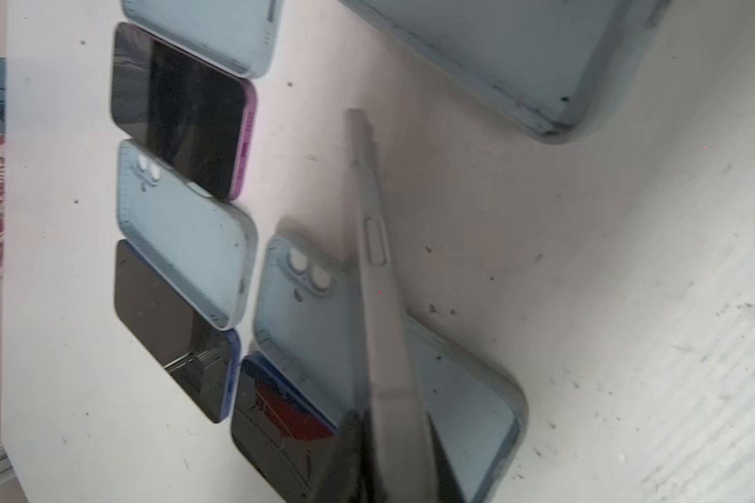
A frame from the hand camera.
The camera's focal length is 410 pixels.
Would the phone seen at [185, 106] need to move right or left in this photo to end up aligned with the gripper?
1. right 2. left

1. right

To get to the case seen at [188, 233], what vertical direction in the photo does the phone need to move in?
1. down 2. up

1. down

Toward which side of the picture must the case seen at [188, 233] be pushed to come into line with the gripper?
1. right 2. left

1. right

